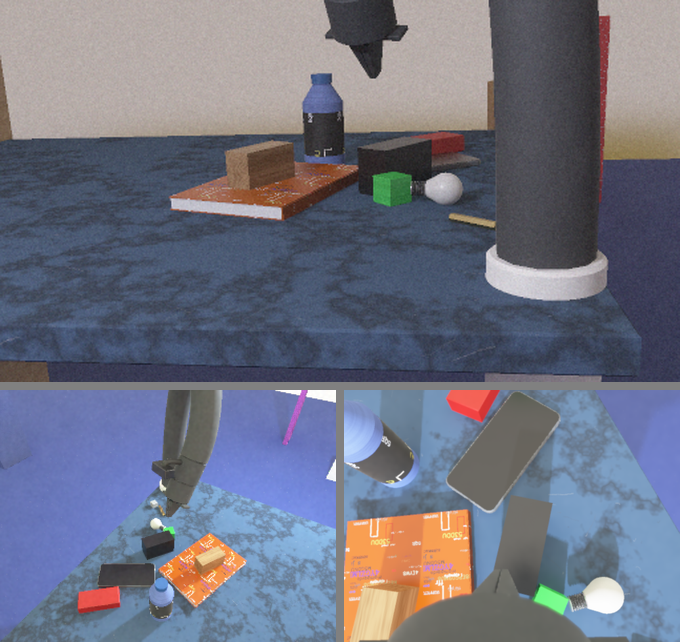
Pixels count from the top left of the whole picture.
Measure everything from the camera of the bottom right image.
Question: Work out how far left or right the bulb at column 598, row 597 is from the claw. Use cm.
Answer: 9 centimeters to the right.

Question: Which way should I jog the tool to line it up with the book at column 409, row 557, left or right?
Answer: Left.

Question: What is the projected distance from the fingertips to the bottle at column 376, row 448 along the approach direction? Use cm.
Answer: 12 centimeters.

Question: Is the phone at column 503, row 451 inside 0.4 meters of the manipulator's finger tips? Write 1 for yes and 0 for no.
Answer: 1

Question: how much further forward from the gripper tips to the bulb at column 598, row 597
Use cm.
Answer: 8 centimeters.

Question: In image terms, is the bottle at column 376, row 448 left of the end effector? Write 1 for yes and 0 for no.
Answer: 1

